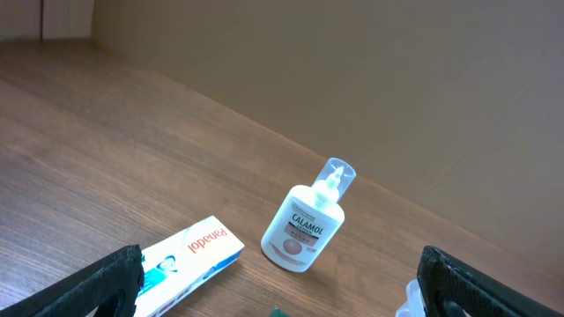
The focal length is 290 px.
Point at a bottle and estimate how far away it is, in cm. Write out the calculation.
Position in the image: (307, 226)
Edge pixels: (285, 198), (338, 229)
Apparent span = √((338 - 285)² + (229 - 198)²) = 61 px
Actual span ≈ 6.2 cm
Distance = focal length · actual span / apparent span = 290 · 6.2 / 61 = 29.5 cm
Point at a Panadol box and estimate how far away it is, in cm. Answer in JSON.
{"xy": [189, 254], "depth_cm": 25.2}
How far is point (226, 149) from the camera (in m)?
0.485
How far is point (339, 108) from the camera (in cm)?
58.3
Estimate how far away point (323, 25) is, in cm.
52.3
